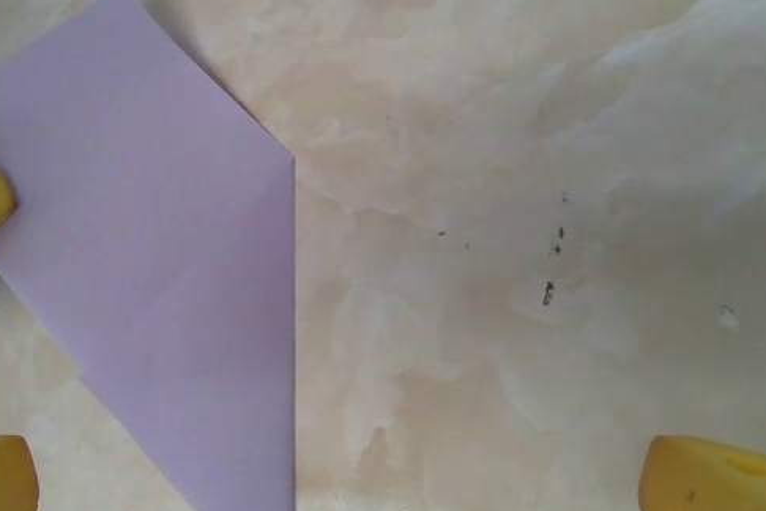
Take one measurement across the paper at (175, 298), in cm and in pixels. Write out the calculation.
Real size ~ 9.1 cm
Edge pixels: (82, 376), (292, 201)
Apparent size = sqrt((292 - 82)**2 + (376 - 201)**2) = 273 px
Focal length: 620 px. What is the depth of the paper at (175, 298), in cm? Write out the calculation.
Depth = focal length * real size / apparent size = 620 * 9.1 / 273 = 20.7 cm
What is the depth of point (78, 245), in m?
0.210
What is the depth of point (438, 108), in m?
0.183
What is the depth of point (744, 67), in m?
0.147
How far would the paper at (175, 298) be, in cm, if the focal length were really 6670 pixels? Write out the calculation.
Depth = focal length * real size / apparent size = 6670 * 9.1 / 273 = 222.3 cm
